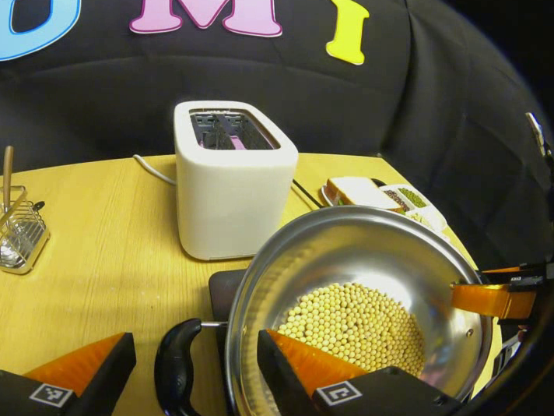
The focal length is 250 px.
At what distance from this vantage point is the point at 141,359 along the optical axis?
0.18m

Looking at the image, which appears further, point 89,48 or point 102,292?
point 89,48

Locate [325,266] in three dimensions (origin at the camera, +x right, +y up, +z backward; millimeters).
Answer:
(52, -65, -247)

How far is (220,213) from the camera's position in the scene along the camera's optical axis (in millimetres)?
243

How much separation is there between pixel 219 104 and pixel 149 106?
11.06 inches

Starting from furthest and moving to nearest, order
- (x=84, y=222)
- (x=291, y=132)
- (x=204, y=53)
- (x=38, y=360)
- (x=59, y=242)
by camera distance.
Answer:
(x=291, y=132) > (x=204, y=53) > (x=84, y=222) > (x=59, y=242) > (x=38, y=360)

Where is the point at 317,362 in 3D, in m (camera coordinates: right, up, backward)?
(0.027, -0.084, -0.101)

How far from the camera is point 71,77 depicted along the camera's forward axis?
343 millimetres

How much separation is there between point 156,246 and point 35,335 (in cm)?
21.6

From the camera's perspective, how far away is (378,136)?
0.84 m

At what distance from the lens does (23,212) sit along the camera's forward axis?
203 mm

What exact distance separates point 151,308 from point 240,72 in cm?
58.7

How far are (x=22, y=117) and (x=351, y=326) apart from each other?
0.77 metres

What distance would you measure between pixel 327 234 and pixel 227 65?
50.9 centimetres

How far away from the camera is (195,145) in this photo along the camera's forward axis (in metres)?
0.22

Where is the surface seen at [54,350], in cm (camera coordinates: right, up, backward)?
(-22.2, -17.9, -14.3)

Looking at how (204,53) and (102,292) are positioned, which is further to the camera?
(204,53)

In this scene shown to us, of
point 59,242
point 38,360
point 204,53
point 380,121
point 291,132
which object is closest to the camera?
point 38,360

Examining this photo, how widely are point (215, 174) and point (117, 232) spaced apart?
0.693 feet

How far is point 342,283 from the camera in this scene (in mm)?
252

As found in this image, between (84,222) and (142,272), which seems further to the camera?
(84,222)

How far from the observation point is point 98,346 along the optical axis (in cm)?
8.8

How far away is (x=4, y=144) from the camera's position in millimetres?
318
